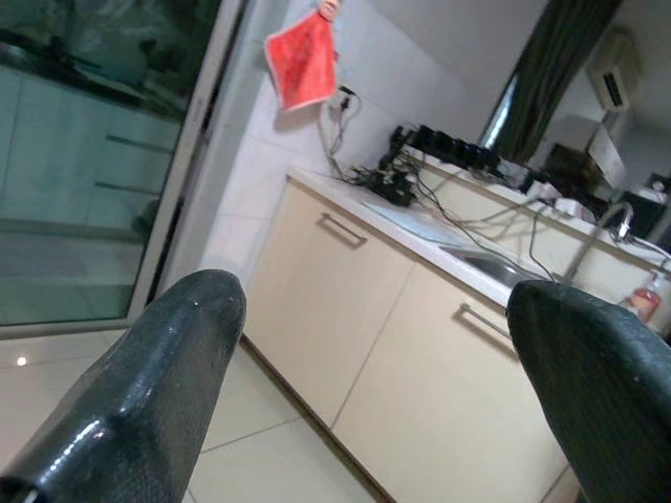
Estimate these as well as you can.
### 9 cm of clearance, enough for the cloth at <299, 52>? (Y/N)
N

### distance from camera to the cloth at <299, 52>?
approximately 1.170 m

